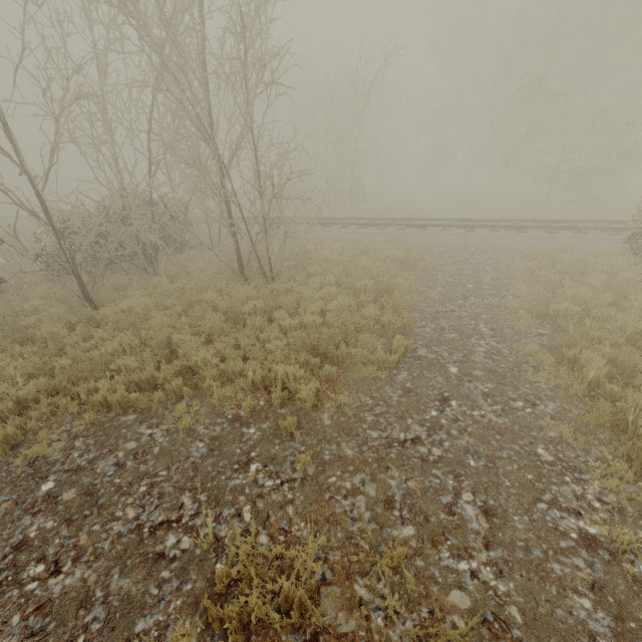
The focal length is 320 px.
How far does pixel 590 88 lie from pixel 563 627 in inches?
1139

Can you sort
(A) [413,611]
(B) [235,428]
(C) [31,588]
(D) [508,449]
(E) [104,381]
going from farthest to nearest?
(E) [104,381]
(B) [235,428]
(D) [508,449]
(C) [31,588]
(A) [413,611]

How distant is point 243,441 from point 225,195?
8092mm

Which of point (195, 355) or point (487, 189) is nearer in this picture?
point (195, 355)

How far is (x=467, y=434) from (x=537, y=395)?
5.74 ft

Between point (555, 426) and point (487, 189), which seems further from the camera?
point (487, 189)

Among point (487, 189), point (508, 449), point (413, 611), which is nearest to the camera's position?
point (413, 611)

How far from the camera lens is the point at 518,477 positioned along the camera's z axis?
4312 mm

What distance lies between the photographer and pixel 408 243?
14484mm

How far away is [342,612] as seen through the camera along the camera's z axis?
3.15m

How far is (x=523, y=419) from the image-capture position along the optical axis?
17.1 ft

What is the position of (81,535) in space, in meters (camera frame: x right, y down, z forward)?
(-2.98, 2.67, 4.00)

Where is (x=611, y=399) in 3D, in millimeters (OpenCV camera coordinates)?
(4972, 1348, 5496)

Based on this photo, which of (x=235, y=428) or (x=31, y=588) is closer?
(x=31, y=588)

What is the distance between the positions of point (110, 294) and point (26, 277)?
539 centimetres

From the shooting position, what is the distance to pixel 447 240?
14164 millimetres

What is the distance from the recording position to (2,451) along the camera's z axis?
5.23 metres

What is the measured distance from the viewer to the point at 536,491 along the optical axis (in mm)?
4137

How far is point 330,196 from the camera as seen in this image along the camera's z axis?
2520cm

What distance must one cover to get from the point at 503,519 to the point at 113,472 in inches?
211

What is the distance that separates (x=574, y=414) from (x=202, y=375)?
6675 mm

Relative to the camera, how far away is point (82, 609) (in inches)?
130
